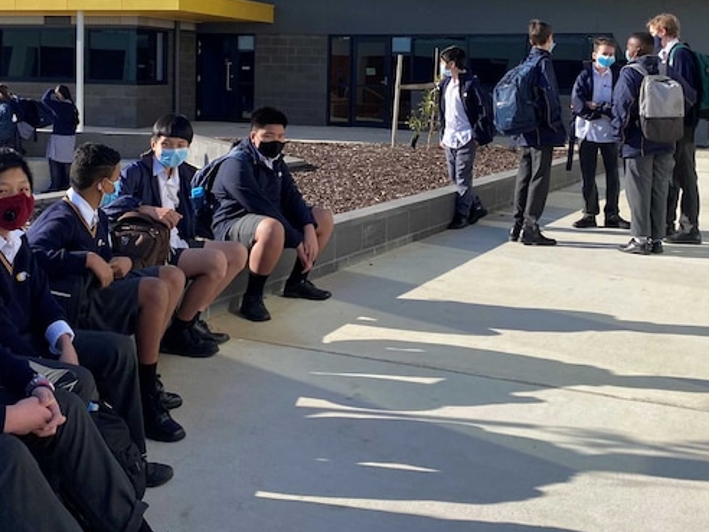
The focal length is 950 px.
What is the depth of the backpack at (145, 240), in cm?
449.0
